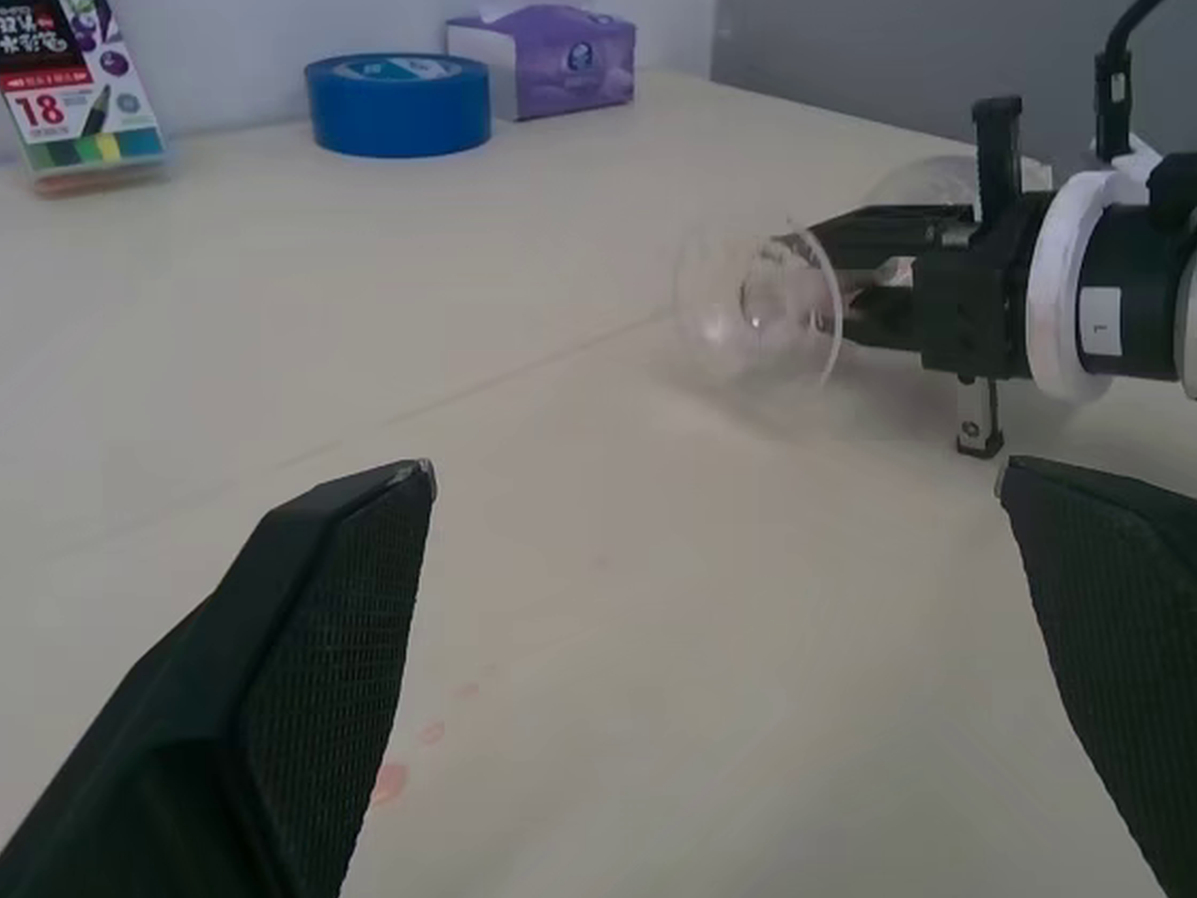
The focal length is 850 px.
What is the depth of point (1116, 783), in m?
0.08
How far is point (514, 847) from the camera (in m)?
0.16
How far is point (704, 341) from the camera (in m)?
0.32
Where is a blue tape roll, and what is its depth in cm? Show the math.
Location: (381, 105)
Opposite edges: (313, 105), (488, 105)
Size in the image = 488 - 313 = 175 px
Real size ≈ 11.2 cm
Depth = focal length × real size / size in the image = 850 × 11.2 / 175 = 54.4 cm
